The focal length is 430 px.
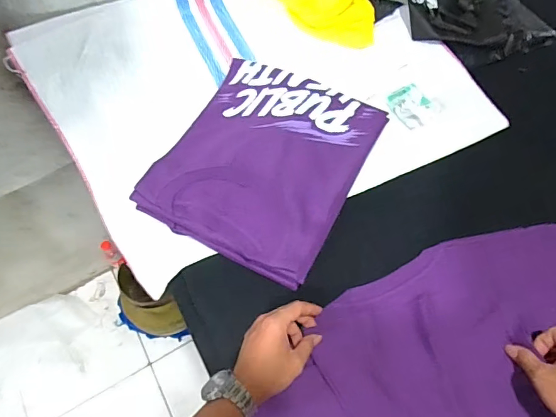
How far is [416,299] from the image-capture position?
0.601m

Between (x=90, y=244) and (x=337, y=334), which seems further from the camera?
(x=90, y=244)

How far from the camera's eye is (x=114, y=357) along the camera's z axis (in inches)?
55.34

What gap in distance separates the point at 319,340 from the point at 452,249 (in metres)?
0.230

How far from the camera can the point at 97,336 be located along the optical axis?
1401 mm

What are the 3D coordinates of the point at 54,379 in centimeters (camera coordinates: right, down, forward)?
(-69.1, 52.9, 134.6)

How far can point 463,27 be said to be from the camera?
2.560 ft

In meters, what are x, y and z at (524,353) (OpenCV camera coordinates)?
(0.312, 0.183, 0.547)

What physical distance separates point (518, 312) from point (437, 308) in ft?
0.356

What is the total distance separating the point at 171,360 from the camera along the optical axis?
1.361 meters

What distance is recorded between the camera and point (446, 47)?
79.0 centimetres

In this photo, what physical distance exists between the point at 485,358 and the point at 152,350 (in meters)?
1.076

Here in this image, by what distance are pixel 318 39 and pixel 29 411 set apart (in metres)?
1.343

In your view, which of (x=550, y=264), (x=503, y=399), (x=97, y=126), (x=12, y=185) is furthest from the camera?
(x=12, y=185)

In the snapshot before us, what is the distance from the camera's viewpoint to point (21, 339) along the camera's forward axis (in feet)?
4.582

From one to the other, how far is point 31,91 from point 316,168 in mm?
548

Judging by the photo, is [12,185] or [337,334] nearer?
[337,334]

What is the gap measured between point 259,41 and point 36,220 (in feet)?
2.545

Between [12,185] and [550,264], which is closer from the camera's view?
[550,264]

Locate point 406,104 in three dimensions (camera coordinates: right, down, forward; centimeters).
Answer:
(22.3, -18.1, 75.5)

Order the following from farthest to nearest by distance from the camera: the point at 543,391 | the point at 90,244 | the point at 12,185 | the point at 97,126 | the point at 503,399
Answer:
the point at 90,244 > the point at 12,185 > the point at 97,126 > the point at 503,399 > the point at 543,391

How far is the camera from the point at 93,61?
815 mm

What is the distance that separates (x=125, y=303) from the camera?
1260 mm
